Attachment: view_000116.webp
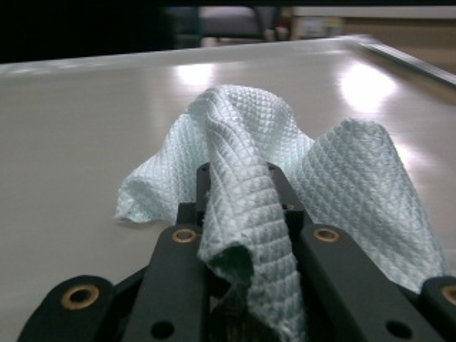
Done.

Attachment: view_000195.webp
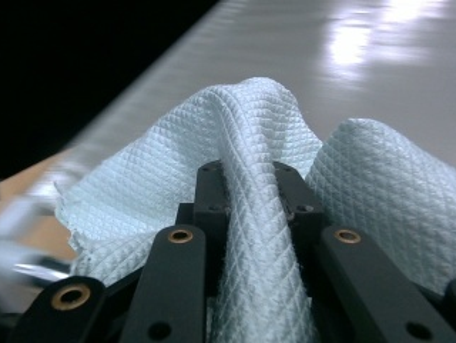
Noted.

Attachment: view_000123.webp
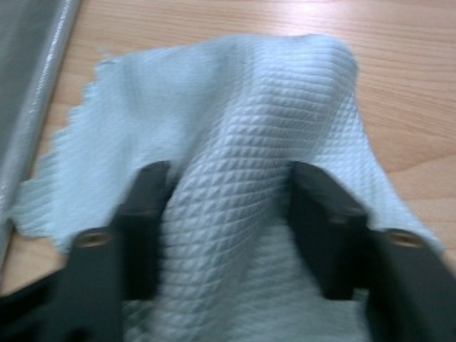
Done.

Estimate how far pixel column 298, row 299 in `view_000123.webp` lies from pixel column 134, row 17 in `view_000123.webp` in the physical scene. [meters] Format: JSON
{"value_m": 0.16}
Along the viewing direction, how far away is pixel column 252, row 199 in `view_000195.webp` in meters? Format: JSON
{"value_m": 0.08}
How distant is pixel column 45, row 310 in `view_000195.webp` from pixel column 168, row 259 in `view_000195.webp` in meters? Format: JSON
{"value_m": 0.02}
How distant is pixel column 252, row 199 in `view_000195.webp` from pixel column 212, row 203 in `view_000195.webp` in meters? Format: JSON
{"value_m": 0.01}
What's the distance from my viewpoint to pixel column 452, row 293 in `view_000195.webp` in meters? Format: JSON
{"value_m": 0.06}
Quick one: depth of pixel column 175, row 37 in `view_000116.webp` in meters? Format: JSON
{"value_m": 1.52}
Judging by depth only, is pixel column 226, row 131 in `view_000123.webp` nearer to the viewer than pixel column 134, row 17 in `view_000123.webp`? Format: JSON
{"value": true}
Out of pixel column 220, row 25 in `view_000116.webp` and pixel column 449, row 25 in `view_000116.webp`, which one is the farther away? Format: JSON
{"value": "pixel column 220, row 25 in `view_000116.webp`"}
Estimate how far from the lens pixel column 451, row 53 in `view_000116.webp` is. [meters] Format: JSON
{"value_m": 1.27}
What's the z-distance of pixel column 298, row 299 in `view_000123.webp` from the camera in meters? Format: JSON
{"value_m": 0.08}
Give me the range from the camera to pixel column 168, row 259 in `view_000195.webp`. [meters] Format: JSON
{"value_m": 0.06}
